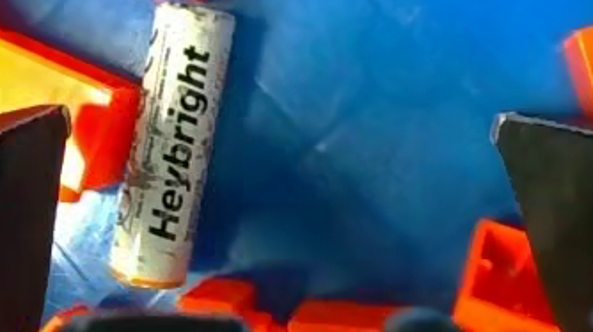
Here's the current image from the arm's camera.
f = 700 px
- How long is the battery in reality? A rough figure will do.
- That's around 5 centimetres.
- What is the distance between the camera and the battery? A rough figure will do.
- Somewhere near 11 centimetres.
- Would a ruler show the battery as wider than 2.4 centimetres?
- No.
